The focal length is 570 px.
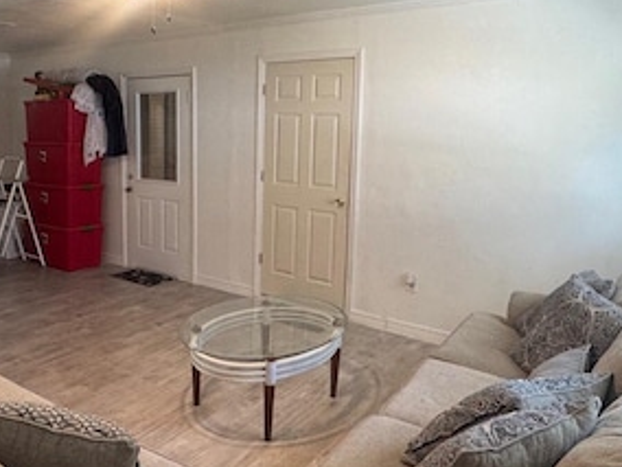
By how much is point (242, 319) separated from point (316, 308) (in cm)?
45

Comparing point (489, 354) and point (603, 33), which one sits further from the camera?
point (603, 33)

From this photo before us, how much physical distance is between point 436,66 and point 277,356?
220 centimetres

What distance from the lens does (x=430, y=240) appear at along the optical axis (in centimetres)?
398

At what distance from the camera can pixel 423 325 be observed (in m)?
4.09

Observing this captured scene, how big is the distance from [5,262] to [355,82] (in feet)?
13.0

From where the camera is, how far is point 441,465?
4.40 ft

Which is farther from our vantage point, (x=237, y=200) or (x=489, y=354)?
(x=237, y=200)

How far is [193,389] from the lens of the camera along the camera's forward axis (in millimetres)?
2873

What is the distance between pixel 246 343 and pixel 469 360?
39.8 inches

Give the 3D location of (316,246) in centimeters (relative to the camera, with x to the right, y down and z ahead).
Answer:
(0, 8, 441)

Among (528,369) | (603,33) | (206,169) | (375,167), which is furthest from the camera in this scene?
(206,169)

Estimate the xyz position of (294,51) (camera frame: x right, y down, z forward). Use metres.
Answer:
(-0.15, -1.38, 4.18)

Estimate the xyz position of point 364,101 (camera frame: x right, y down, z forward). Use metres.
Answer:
(0.34, -0.93, 4.01)

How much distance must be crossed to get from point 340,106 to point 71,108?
2534 millimetres

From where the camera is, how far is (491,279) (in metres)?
3.84

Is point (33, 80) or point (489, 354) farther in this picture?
point (33, 80)

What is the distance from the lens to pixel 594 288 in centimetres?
286

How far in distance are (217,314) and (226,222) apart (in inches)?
66.0

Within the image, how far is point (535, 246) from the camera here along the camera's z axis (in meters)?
3.69

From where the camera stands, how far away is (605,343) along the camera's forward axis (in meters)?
2.33

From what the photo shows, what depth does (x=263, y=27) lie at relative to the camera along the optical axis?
426 cm

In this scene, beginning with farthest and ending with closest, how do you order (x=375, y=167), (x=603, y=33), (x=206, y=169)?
(x=206, y=169) > (x=375, y=167) > (x=603, y=33)
